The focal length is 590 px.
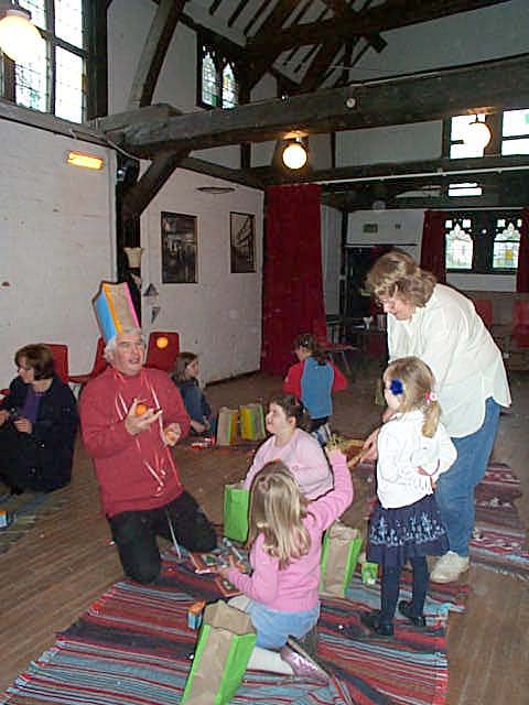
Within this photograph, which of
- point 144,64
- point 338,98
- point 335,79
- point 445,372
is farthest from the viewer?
point 335,79

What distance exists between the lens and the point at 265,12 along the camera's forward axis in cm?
862

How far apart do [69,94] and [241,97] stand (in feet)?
11.2

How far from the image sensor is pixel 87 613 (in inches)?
105

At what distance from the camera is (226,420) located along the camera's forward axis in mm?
5336

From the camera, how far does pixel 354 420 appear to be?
6484mm

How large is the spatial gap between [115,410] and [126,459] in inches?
10.3

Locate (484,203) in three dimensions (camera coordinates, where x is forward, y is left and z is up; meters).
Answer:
(11.15, -4.16, 2.82)

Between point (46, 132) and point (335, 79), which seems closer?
point (46, 132)

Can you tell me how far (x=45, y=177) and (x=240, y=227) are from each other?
384cm

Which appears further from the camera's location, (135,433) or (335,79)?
(335,79)

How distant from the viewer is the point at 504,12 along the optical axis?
9727 mm

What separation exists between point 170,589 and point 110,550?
1.93 feet

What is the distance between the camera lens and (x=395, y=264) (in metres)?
2.55

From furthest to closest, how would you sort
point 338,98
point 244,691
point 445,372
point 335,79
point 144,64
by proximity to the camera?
point 335,79 > point 144,64 > point 338,98 > point 445,372 > point 244,691

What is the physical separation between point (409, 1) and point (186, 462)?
7.05 metres

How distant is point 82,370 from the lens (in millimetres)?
6371

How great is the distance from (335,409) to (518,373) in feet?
14.5

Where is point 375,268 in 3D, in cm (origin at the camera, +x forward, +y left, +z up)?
(261, -49, 37)

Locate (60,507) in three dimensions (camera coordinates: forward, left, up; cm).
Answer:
(393, 136, -103)

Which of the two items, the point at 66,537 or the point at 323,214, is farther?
the point at 323,214

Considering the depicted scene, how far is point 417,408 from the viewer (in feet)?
7.76

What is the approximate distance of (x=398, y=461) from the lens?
7.78 ft
